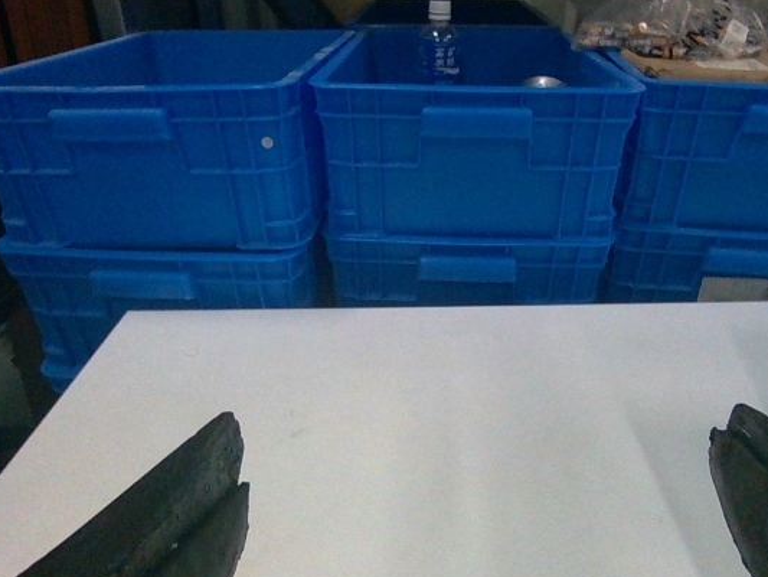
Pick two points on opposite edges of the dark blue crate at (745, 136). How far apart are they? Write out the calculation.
Physical span: about 15.8 cm
Edges: (740, 229), (748, 83)
Span in pixels = sqrt((748 - 740)^2 + (229 - 83)^2) = 146 px
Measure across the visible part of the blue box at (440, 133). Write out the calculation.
Physical span: about 29.0 cm
Edges: (326, 133), (626, 133)
Span in pixels = 626 - 326 = 300 px
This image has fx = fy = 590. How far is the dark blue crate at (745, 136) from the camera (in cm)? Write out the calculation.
Distance from the camera = focal length * physical span / span in pixels = 590 * 15.8 / 146 = 63.8 cm
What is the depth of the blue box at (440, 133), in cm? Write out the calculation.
Distance from the camera = focal length * physical span / span in pixels = 590 * 29.0 / 300 = 57.0 cm
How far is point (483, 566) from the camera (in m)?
0.345
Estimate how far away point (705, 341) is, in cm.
55.1
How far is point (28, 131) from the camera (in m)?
0.518
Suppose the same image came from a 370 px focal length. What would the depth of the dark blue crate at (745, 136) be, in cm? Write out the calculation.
Distance from the camera = focal length * physical span / span in pixels = 370 * 15.8 / 146 = 40.0 cm
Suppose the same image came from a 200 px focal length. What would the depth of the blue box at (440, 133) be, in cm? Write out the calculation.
Distance from the camera = focal length * physical span / span in pixels = 200 * 29.0 / 300 = 19.3 cm
